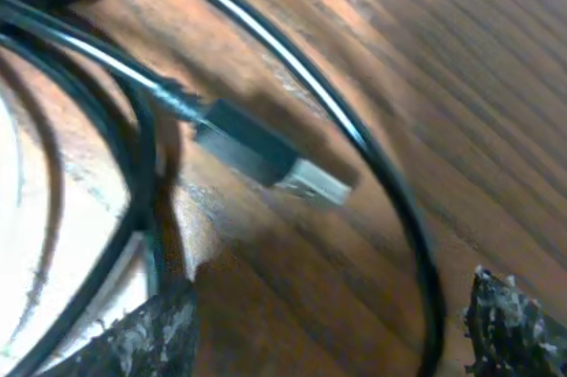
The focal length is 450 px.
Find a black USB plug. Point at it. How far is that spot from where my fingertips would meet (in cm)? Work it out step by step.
Where the fingertips would meet: pixel (323, 330), depth ≈ 9.5 cm
Black USB plug: pixel (235, 137), depth ≈ 8.8 cm
Forward = object depth - fingertip depth = 8.8 - 9.5 = -0.7 cm
Right of the fingertips ≈ -1.7 cm
Down from the fingertips ≈ -4.1 cm
Straight-line distance = √(forward² + right² + down²) = √((-0.7)² + (-1.7)² + (-4.1)²) = 4.5 cm
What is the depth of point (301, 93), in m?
0.103
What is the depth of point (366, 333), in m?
0.101
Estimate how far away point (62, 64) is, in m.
0.096
